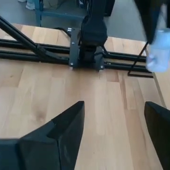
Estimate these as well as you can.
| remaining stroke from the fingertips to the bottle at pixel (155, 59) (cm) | 12.7 |
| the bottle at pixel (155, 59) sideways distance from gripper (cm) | right 7.2 |
